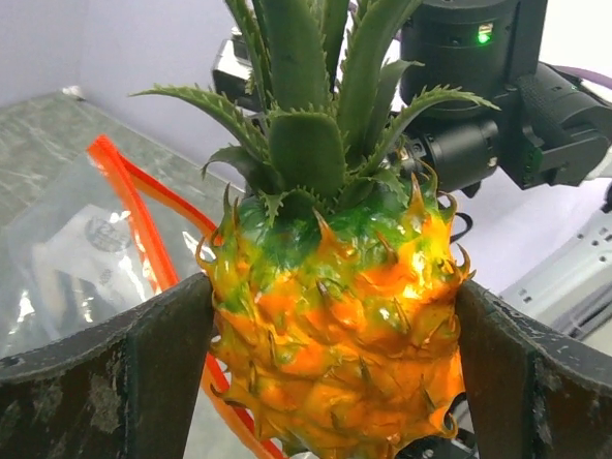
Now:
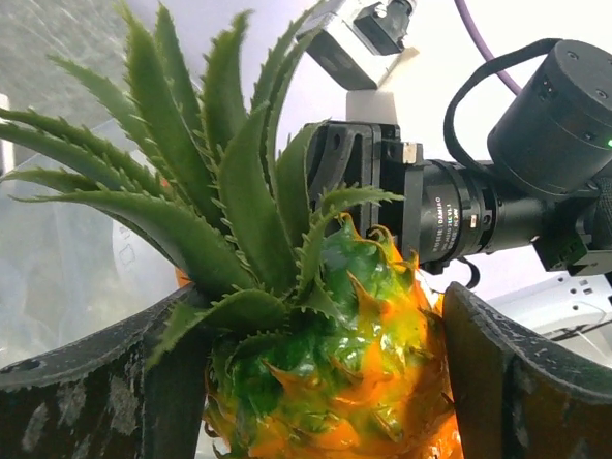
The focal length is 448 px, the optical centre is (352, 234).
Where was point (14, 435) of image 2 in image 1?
on the gripper
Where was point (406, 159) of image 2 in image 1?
moved
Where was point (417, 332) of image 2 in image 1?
moved
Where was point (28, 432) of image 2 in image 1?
on the gripper
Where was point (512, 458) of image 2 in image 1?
on the gripper
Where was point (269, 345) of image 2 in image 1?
moved
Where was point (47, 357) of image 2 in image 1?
on the gripper
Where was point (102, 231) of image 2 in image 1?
hidden
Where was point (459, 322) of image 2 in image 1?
on the gripper
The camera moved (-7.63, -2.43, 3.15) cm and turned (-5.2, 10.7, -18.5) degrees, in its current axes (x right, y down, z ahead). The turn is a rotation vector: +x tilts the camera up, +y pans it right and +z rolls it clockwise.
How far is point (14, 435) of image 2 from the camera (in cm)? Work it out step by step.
Same point in image 1: it moves with the camera, so can't triangulate
Depth by eye ≈ 5.5 cm
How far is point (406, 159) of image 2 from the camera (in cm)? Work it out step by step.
Same point in image 1: it moved, so can't triangulate
Depth by eye ≈ 19.7 cm
